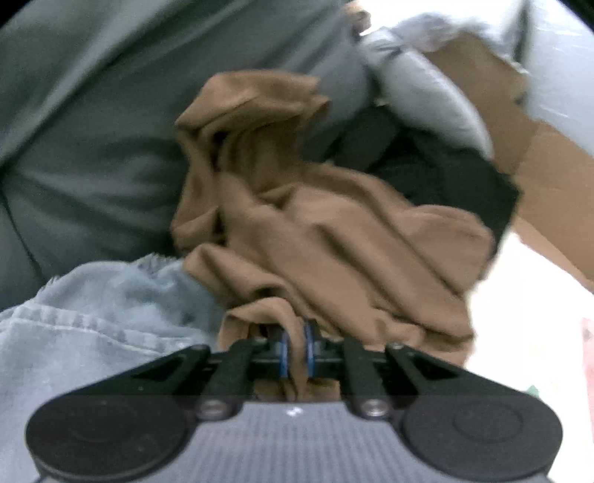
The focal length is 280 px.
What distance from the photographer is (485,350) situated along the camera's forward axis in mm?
228

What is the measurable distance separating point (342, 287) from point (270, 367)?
9.5 centimetres

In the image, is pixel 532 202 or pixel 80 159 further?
pixel 532 202

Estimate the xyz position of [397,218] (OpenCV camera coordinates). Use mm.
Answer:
(87, -35, 230)

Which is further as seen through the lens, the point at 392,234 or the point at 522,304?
the point at 522,304

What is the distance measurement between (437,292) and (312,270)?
0.410ft

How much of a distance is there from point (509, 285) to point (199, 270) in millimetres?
350

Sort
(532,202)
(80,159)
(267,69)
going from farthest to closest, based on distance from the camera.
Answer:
(532,202) → (267,69) → (80,159)

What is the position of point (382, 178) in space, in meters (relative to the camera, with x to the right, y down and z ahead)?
(0.094, -0.090, 0.292)

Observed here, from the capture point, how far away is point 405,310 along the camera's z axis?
19.9 cm

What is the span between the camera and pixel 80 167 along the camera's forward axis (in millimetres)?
170

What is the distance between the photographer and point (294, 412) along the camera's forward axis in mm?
61

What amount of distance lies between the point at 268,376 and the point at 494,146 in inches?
24.61

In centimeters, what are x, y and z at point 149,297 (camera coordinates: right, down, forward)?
(-9.0, 2.3, 15.2)

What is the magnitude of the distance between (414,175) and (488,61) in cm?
37.6

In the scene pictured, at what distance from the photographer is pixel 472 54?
0.347m

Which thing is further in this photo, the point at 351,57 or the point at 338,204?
the point at 351,57

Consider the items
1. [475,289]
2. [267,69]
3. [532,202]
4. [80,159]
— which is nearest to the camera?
[80,159]

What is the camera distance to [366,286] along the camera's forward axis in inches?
7.46

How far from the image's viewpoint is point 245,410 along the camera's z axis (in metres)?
0.060

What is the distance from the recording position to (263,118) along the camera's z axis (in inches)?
6.90

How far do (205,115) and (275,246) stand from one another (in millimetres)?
103

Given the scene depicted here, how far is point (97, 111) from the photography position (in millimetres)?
159
